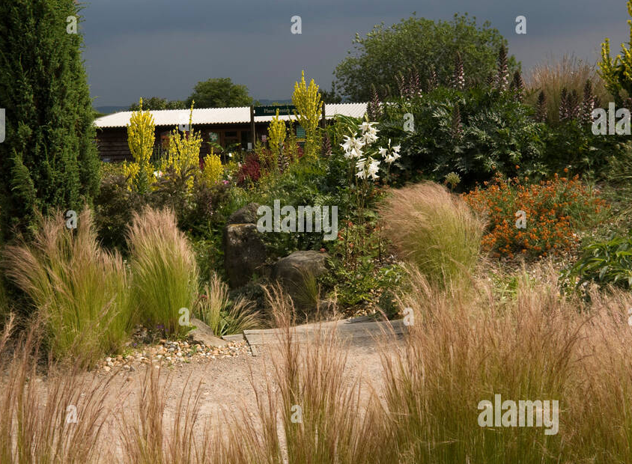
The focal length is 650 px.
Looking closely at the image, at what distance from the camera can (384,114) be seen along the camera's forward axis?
35.8ft

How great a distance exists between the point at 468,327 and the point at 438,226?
4.63m

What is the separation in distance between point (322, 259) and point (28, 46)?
3.75 meters

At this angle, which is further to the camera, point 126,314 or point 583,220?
point 583,220

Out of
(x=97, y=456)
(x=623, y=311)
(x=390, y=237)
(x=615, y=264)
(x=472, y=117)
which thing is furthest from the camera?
(x=472, y=117)

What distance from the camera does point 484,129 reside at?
1000 centimetres

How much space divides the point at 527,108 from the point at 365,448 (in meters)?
9.10

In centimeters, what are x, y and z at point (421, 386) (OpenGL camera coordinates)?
(36, -52, -219)

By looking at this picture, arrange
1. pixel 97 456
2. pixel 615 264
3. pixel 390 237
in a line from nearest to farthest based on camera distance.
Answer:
pixel 97 456, pixel 615 264, pixel 390 237

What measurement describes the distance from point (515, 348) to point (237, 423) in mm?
960

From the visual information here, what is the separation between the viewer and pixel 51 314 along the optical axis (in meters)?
4.85

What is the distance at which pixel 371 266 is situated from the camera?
734cm

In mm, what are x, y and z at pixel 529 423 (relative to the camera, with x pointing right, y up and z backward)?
(704, -633, -2145)

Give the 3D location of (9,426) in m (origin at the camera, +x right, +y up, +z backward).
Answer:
(-0.84, -0.53, -1.73)

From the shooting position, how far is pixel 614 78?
40.8 ft

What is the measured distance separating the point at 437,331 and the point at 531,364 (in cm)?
33

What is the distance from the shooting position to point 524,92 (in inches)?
452

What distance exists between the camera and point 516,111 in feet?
33.4

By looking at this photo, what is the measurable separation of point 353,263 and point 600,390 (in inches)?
221

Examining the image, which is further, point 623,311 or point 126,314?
point 126,314

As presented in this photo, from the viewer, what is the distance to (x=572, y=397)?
223cm

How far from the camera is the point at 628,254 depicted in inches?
203

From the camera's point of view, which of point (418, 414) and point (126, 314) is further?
point (126, 314)
